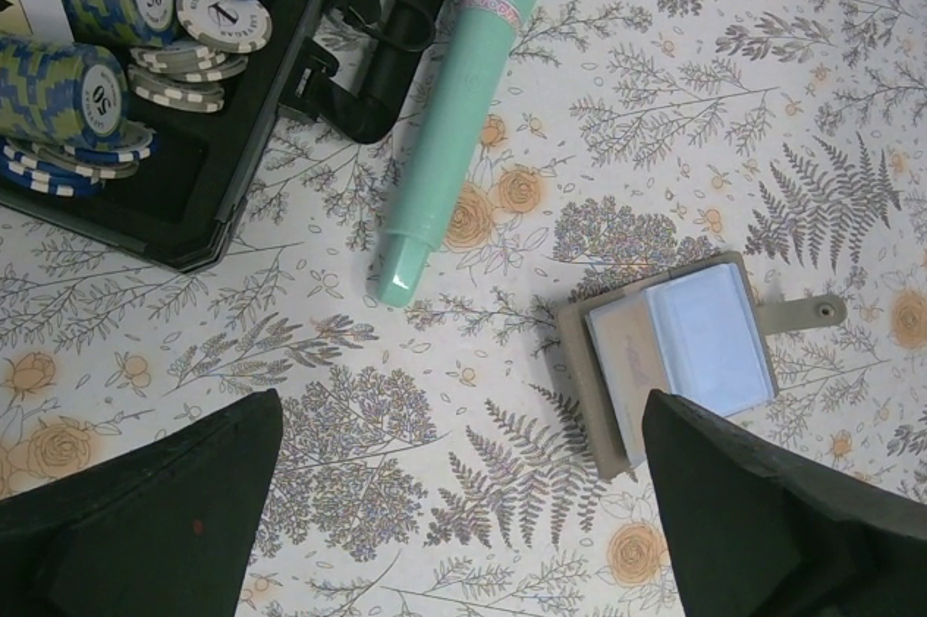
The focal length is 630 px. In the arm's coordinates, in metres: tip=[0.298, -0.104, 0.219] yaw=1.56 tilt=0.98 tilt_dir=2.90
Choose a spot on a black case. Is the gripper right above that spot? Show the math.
Black case: at (163, 213)
Going straight down, the gripper lands at: (350, 390)
Error right in the image ~ -0.090 m
Error up in the image ~ 0.080 m
Image right, in the arm's axes = (cos(yaw), sin(yaw)) = (cos(1.56), sin(1.56)) = (0.011, 1.000)
Image up, in the arm's axes = (-sin(yaw), cos(yaw)) = (-1.000, 0.011)
Move = error right * image right + error up * image up = -0.090 * (0.011, 1.000) + 0.080 * (-1.000, 0.011) = (-0.081, -0.089) m
Target = tip + move = (0.298, -0.104) + (-0.081, -0.089) = (0.217, -0.193) m
Distance to move = sqrt((-0.081)**2 + (-0.089)**2) = 0.120 m
Lined up (within 0.02 m)? 0.120 >= 0.02, so no
